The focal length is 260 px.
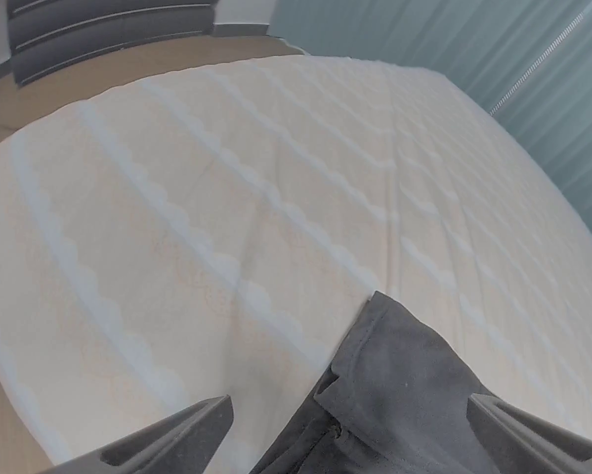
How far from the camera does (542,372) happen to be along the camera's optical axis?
19.1 cm

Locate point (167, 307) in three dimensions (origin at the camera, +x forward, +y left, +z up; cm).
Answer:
(14.7, 7.9, -4.0)

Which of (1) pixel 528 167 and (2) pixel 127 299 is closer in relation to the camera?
(2) pixel 127 299

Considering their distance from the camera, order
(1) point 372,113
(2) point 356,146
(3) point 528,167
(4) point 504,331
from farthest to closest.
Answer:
1. (3) point 528,167
2. (1) point 372,113
3. (2) point 356,146
4. (4) point 504,331

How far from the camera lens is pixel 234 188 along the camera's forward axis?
215mm

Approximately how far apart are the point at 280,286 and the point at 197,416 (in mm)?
109

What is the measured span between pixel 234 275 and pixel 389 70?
714 mm

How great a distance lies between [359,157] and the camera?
295mm

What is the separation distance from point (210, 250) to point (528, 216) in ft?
1.938

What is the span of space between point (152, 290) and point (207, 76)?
28.8 centimetres

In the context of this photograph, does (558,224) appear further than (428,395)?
Yes

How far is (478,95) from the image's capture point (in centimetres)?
107.6

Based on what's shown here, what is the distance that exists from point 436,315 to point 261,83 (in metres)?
0.356

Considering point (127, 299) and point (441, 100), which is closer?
point (127, 299)

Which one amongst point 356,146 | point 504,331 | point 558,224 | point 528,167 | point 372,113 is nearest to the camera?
point 504,331

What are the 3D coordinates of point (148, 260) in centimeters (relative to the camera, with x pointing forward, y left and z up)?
(16.0, 9.7, -1.3)

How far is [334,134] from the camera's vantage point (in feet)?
1.010

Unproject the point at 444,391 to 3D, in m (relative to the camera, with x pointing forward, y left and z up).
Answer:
(0.145, -0.106, -0.112)

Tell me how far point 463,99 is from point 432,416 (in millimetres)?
1101

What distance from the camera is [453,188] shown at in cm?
33.6

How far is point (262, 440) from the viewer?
113mm

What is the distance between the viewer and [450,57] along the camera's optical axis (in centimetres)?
108.1

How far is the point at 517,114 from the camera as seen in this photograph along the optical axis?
3.198ft
